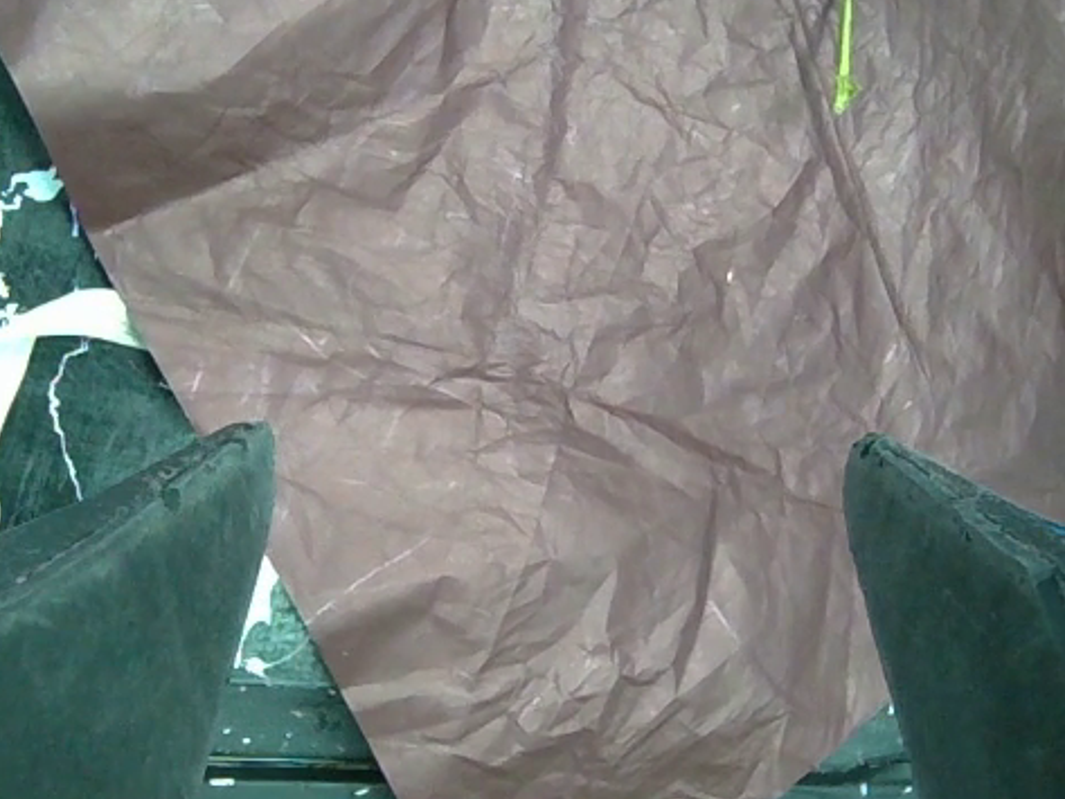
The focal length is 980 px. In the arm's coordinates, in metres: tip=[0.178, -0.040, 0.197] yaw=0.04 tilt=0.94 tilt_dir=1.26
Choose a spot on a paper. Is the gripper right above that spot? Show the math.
Paper: pixel (410, 25)
Where the gripper would land: (318, 378)
Gap right in the picture ≈ 0.029 m
Gap up in the picture ≈ 0.116 m
Picture right, in the arm's axes = (cos(yaw), sin(yaw)) = (cos(0.04), sin(0.04)) = (0.999, 0.040)
Picture up, in the arm's axes = (-sin(yaw), cos(yaw)) = (-0.040, 0.999)
Move = gap right × picture right + gap up × picture up = 0.029 × (0.999, 0.040) + 0.116 × (-0.040, 0.999) = (0.024, 0.117) m
New position = tip + move = (0.178, -0.040) + (0.024, 0.117) = (0.202, 0.077) m
Length of the move = √(0.024² + 0.117²) = 0.119 m
Lined up (within 0.02 m)? 0.119 ≥ 0.02, so no
